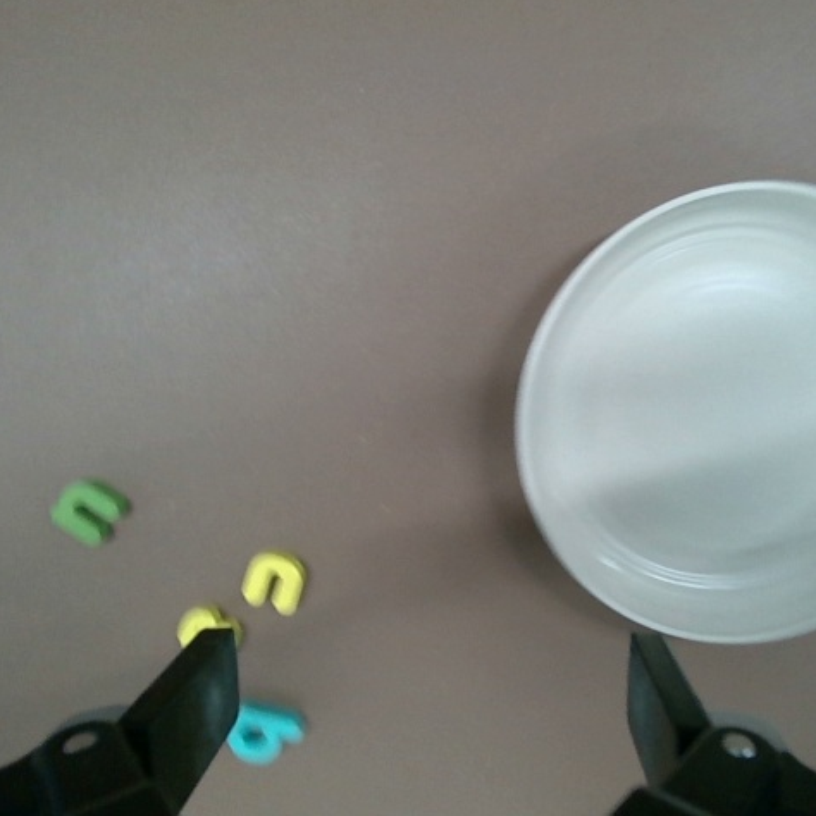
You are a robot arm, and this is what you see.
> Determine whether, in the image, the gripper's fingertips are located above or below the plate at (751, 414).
below
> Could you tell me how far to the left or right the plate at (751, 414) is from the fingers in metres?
right by 0.13 m
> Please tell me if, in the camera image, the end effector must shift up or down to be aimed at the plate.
up
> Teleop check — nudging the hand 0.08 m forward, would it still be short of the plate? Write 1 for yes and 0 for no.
1
